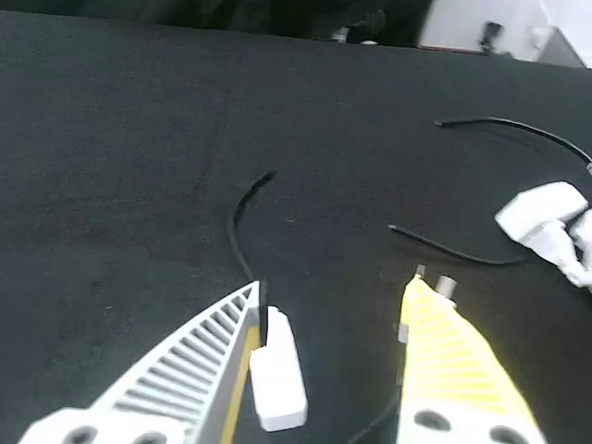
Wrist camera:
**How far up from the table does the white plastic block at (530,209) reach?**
About 3.3 centimetres

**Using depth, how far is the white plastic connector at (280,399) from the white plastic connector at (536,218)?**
About 18.3 centimetres

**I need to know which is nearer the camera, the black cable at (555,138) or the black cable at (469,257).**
The black cable at (469,257)

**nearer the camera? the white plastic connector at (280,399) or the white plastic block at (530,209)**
The white plastic connector

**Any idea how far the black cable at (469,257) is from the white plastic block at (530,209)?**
About 4.5 centimetres

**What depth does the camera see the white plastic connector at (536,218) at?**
About 25.1 centimetres

